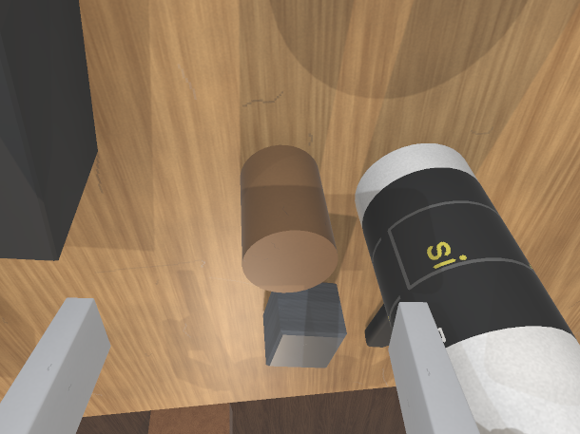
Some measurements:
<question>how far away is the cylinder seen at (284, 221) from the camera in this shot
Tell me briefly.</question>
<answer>Maybe 0.134 meters.</answer>
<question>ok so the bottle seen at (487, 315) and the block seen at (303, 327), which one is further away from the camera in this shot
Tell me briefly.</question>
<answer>the block</answer>
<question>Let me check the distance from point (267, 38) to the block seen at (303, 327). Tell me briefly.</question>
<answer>Looks like 0.122 meters.</answer>
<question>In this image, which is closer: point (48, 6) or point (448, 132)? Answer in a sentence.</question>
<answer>Point (48, 6) is closer to the camera.</answer>
